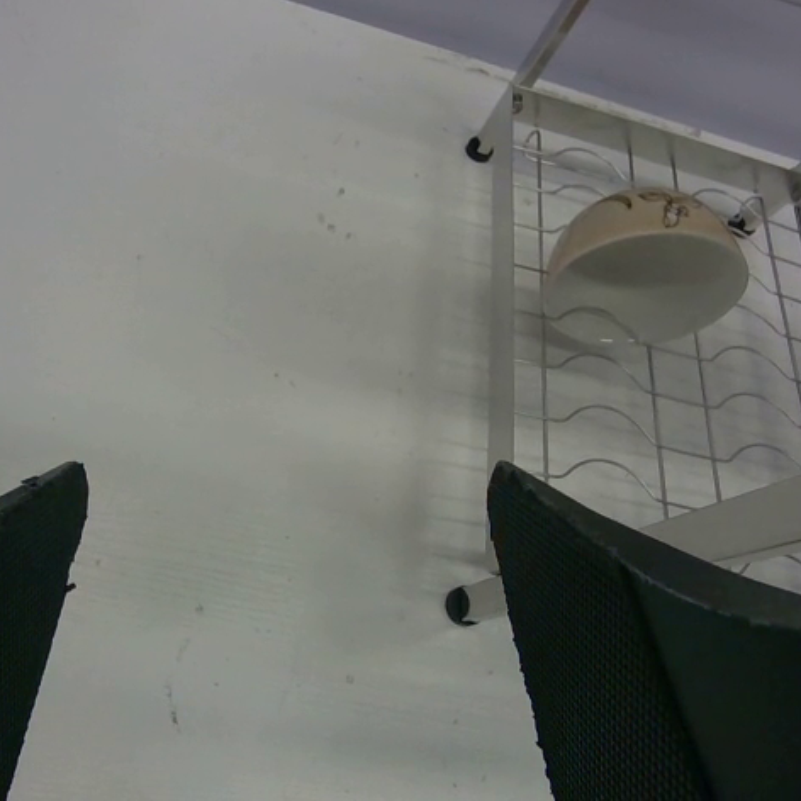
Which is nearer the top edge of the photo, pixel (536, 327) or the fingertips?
pixel (536, 327)

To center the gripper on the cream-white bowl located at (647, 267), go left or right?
right

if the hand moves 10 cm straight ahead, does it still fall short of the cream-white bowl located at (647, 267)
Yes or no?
yes

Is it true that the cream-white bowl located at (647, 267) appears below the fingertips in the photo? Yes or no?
no

